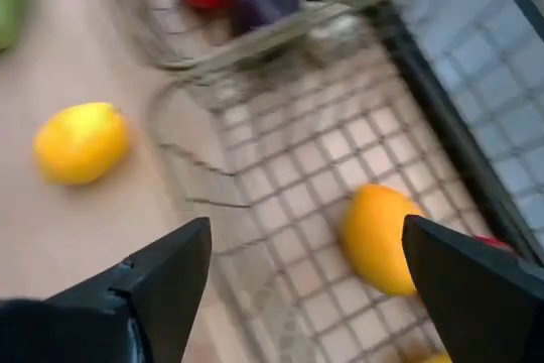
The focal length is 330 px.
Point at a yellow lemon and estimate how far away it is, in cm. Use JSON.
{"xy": [83, 137], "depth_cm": 22.9}
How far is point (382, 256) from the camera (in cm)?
22.4
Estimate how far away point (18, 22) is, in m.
0.280
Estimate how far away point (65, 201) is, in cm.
26.2
